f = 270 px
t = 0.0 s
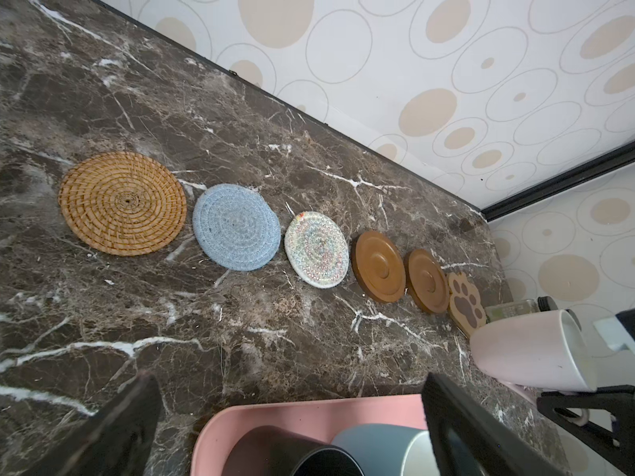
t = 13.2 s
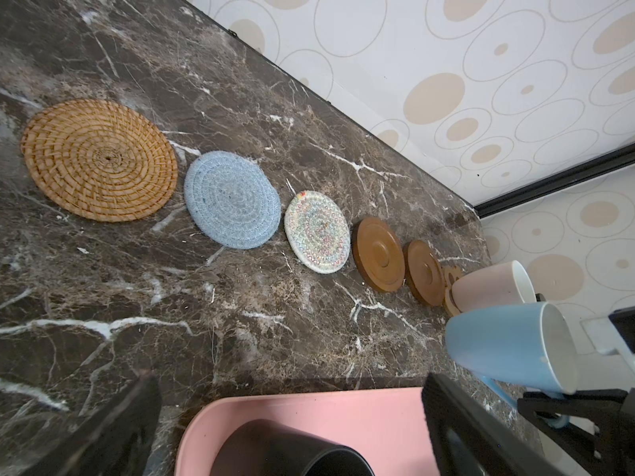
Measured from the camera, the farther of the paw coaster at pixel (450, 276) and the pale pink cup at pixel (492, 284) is the paw coaster.
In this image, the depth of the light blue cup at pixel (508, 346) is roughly 29.6 cm.
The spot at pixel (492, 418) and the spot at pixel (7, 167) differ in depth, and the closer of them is the spot at pixel (492, 418).
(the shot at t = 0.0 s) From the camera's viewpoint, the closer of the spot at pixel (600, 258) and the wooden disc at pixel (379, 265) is the wooden disc at pixel (379, 265).
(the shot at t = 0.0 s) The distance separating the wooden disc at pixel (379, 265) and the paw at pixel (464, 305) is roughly 22.7 cm.
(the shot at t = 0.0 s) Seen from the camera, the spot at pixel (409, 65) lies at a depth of 46.7 cm.
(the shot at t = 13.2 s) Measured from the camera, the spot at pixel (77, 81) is 21.3 cm away.
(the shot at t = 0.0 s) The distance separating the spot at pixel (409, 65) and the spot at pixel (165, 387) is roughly 54.3 cm.
